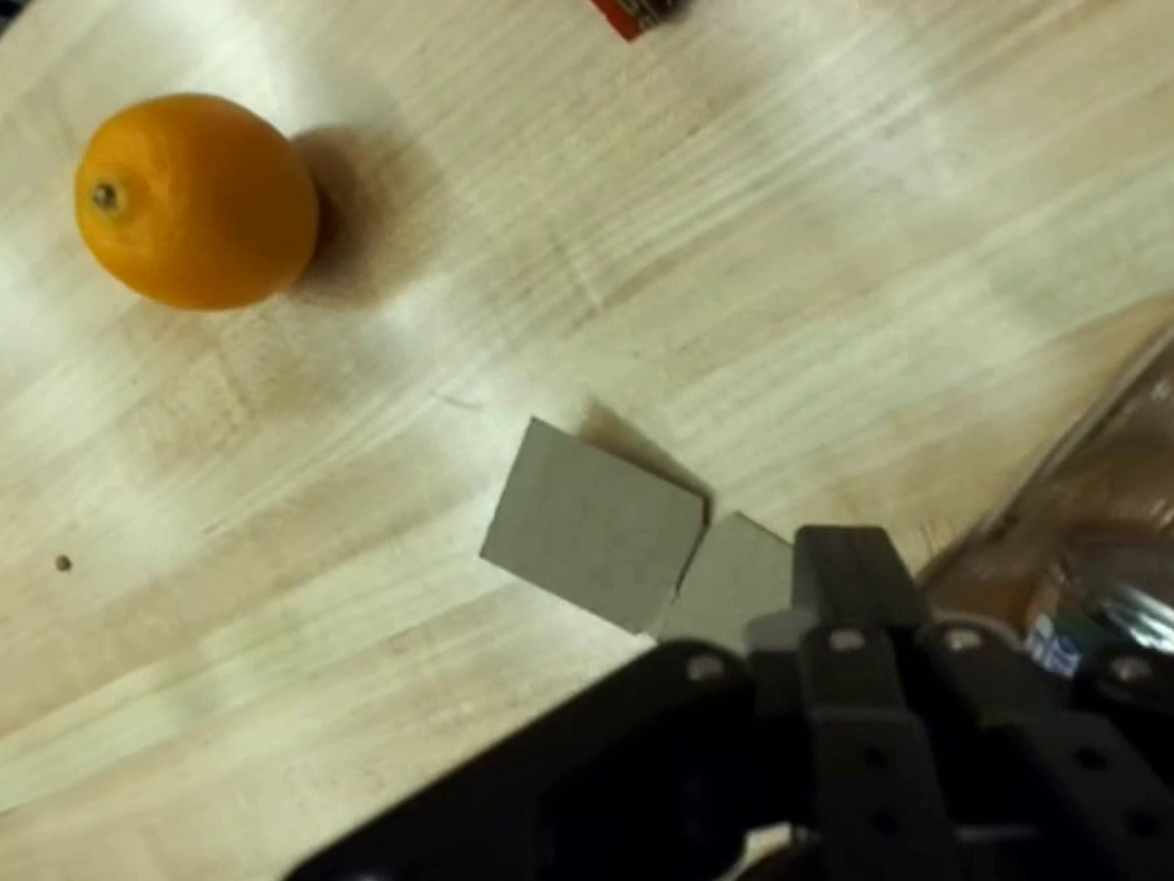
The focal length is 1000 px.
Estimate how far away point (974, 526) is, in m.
0.218
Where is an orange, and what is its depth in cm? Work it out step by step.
Position in the image: (194, 182)
Opposite edges: (197, 94), (197, 309)
Size in pixels = 309 − 94 = 215 px
True size ≈ 5.2 cm
Distance = focal length × true size ÷ size in pixels = 1000 × 5.2 ÷ 215 = 24.2 cm
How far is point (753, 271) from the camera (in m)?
0.232
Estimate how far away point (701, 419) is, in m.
0.245
